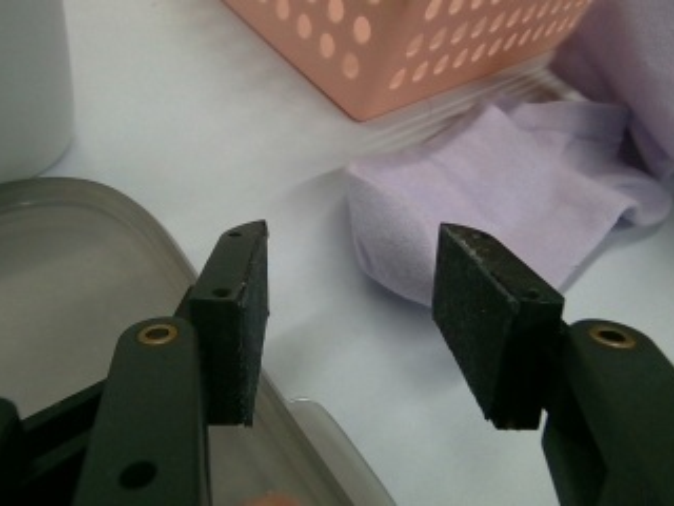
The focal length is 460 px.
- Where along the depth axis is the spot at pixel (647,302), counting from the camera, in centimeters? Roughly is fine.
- Maybe 19 cm.
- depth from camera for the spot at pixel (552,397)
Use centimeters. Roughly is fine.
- Estimated at 8 cm.
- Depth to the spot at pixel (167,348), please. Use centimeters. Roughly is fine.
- The depth is 6 cm.
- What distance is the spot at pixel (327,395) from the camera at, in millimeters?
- The camera is 128 mm from the spot at pixel (327,395).
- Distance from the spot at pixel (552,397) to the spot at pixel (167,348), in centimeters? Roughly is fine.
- Around 6 cm.
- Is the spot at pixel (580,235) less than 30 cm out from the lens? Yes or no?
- yes
